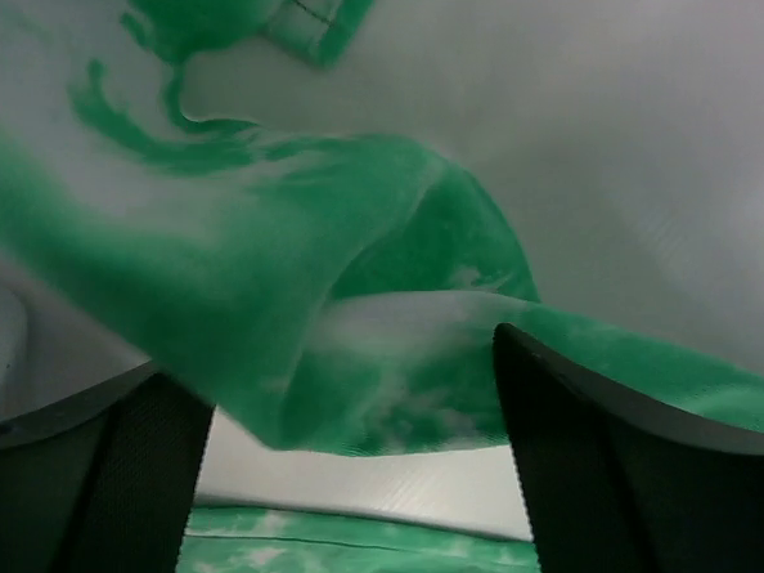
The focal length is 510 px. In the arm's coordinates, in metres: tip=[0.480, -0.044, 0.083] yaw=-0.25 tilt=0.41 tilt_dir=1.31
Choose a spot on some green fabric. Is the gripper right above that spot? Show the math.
Green fabric: pixel (230, 544)
Where the gripper would land: (354, 246)
Offset right in the picture ≈ -0.077 m
Offset up in the picture ≈ -0.202 m
Picture right, in the arm's axes = (cos(yaw), sin(yaw)) = (cos(-0.25), sin(-0.25)) = (0.969, -0.247)
Picture up, in the arm's axes = (-sin(yaw), cos(yaw)) = (0.247, 0.969)
Move = offset right · picture right + offset up · picture up = -0.077 · (0.969, -0.247) + (-0.202) · (0.247, 0.969) = (-0.125, -0.177) m
New position = tip + move = (0.480, -0.044) + (-0.125, -0.177) = (0.355, -0.221) m
Length of the move = √((-0.125)² + (-0.177)²) = 0.217 m
Lined up (within 0.02 m)? 0.217 ≥ 0.02, so no
